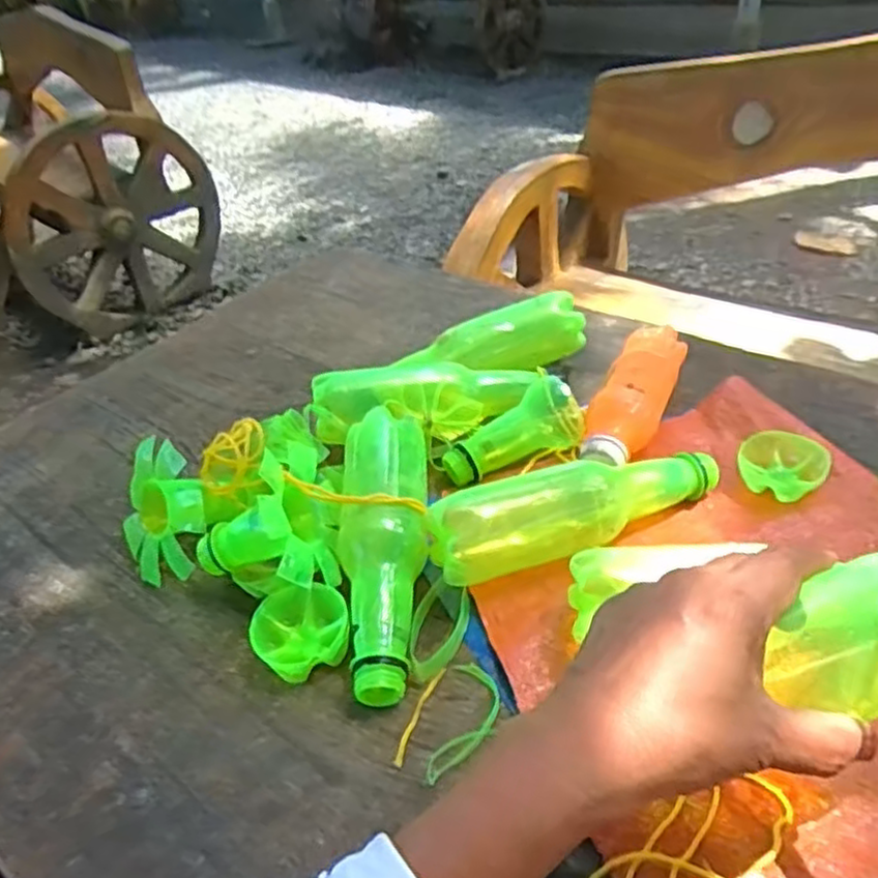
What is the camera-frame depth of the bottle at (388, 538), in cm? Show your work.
Edge pixels: (381, 405), (381, 708)
Actual size parallel to the image plane ≈ 18.8 cm
Size in pixels = 708 − 405 = 303 px
Focal length ≈ 750 px
Distance = focal length × actual size / size in pixels = 750 × 18.8 / 303 = 46.5 cm
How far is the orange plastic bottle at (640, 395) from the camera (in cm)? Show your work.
Edge pixels: (658, 327), (604, 462)
Actual size parallel to the image plane ≈ 10.9 cm
Size in pixels = √((658 − 604)² + (462 − 327)²) = 145 px
Distance = focal length × actual size / size in pixels = 750 × 10.9 / 145 = 56.4 cm
